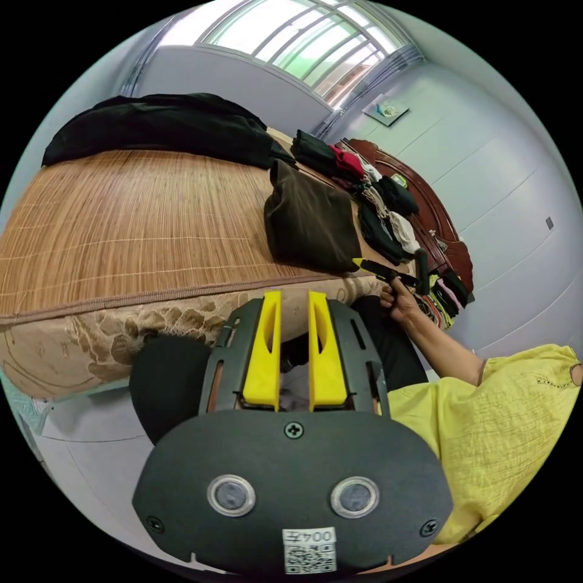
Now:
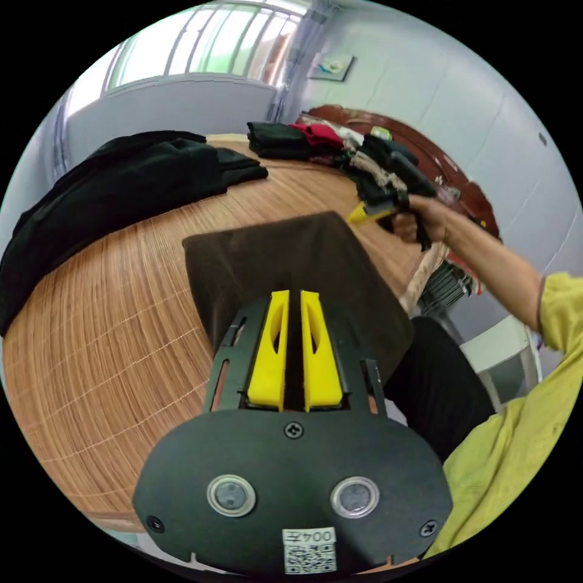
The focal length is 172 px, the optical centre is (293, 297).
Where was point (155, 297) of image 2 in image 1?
[212, 195]
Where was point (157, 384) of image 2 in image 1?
[197, 228]
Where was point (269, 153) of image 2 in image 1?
[303, 160]
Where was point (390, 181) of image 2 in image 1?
[388, 217]
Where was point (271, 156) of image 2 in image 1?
[304, 162]
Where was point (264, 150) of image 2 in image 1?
[301, 156]
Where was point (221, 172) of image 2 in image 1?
[269, 156]
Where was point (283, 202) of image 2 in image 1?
hidden
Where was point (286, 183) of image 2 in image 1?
hidden
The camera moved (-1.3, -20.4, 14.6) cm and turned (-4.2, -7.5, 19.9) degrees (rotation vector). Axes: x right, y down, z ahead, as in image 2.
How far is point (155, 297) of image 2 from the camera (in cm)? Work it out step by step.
In image 1: (212, 195)
Lens distortion: too large to triangulate
Depth ~ 22.2 cm
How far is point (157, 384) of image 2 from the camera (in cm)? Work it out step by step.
In image 1: (197, 228)
Lens distortion: too large to triangulate
Depth ~ 16.2 cm
